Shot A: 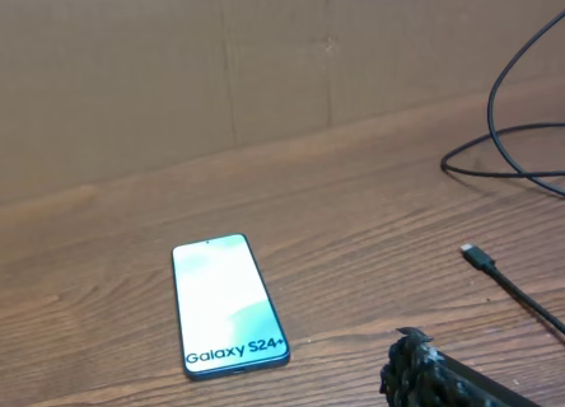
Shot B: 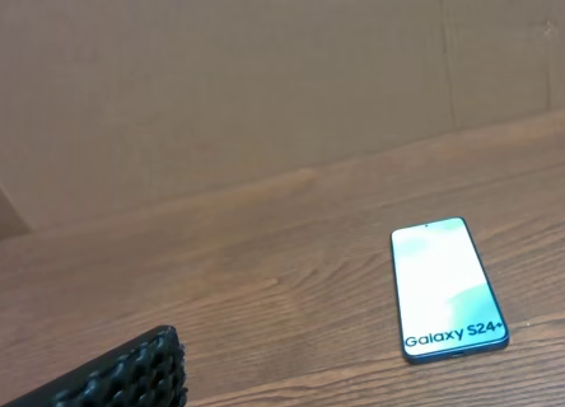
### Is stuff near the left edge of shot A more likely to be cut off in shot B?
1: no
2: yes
1

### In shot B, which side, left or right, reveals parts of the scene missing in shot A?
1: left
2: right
1

